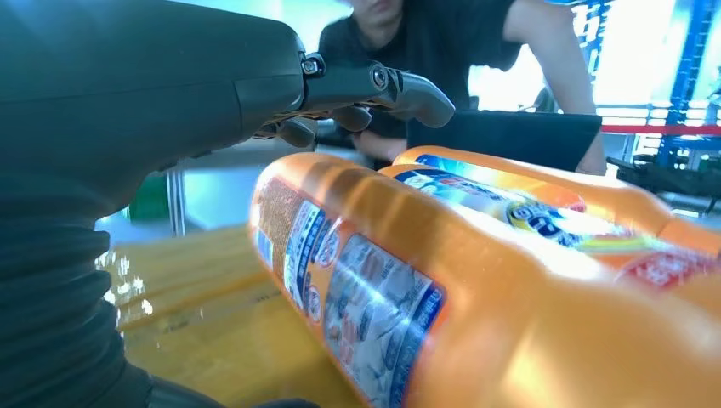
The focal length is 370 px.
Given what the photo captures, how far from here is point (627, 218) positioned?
22.9cm

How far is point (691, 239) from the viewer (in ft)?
0.692

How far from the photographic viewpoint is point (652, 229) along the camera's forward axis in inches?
8.71
